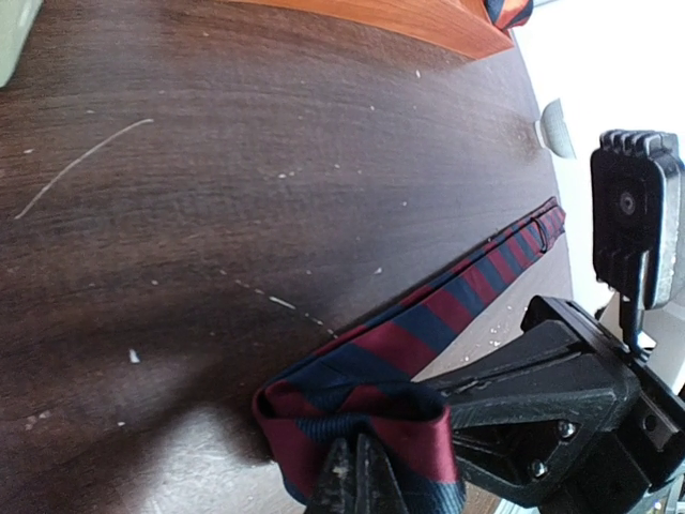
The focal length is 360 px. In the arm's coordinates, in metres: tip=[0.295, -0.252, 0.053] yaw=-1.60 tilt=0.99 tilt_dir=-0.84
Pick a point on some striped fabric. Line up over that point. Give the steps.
Striped fabric: pixel (353, 388)
Going straight down, the gripper lands at: (356, 451)
Gap right in the image ~ 0.007 m
Gap up in the image ~ 0.017 m
Image right, in the arm's axes = (cos(yaw), sin(yaw)) = (cos(-1.60), sin(-1.60)) = (-0.029, -1.000)
Image up, in the arm's axes = (-sin(yaw), cos(yaw)) = (1.000, -0.029)
Move = gap right * image right + gap up * image up = 0.007 * (-0.029, -1.000) + 0.017 * (1.000, -0.029) = (0.017, -0.007) m
Target = tip + move = (0.295, -0.252) + (0.017, -0.007) = (0.312, -0.259) m
Distance to move = sqrt(0.017**2 + (-0.007)**2) = 0.018 m
Lined up before moving (within 0.02 m)? 0.018 < 0.02, so yes
